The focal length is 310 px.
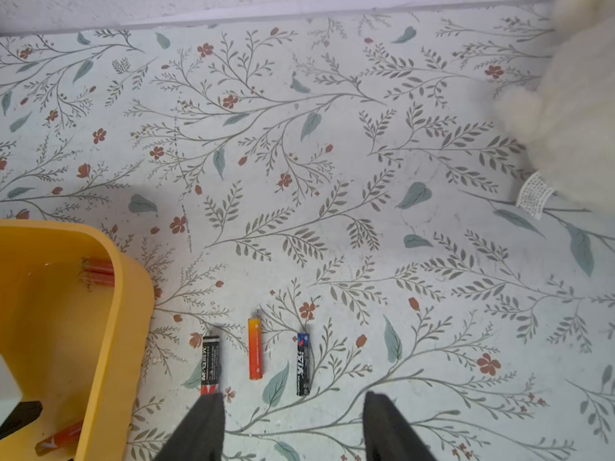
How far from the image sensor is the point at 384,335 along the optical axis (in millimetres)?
244

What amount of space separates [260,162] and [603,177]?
259mm

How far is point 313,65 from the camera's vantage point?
329 mm

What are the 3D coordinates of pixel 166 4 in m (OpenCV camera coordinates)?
(-0.176, -0.262, 0.381)

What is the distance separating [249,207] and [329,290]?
4.05 inches

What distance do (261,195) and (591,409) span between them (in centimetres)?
29.0

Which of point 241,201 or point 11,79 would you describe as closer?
point 241,201

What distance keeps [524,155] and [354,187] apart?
5.83 inches

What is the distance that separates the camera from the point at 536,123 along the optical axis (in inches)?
9.14

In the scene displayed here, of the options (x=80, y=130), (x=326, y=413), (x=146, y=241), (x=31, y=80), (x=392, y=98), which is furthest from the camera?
(x=31, y=80)

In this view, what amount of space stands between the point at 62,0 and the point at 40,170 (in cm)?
21.9

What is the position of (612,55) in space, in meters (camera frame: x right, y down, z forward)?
(0.181, -0.097, 0.194)

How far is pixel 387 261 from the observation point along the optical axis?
0.261 meters

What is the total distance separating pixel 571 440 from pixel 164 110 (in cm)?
43.5

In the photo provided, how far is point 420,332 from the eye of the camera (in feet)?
0.796

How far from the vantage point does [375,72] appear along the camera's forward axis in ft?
1.048

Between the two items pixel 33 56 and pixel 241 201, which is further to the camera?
pixel 33 56

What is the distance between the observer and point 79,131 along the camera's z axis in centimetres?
33.1

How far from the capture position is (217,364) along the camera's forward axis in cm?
23.9

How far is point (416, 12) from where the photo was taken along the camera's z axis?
1.112ft

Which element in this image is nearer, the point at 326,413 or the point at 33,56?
the point at 326,413

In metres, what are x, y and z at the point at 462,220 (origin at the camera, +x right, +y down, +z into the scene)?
(0.130, -0.008, 0.267)

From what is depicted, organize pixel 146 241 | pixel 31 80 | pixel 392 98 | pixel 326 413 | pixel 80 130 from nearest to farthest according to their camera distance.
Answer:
pixel 326 413, pixel 146 241, pixel 392 98, pixel 80 130, pixel 31 80
